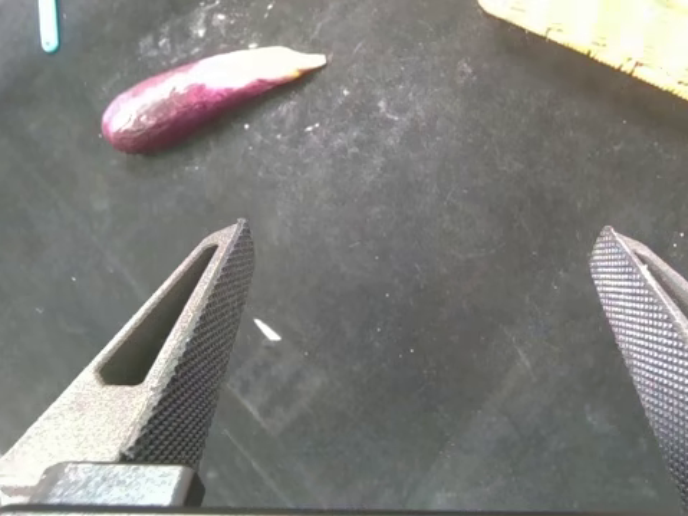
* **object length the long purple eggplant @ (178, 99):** 15 cm
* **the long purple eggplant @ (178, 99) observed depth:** 34 cm
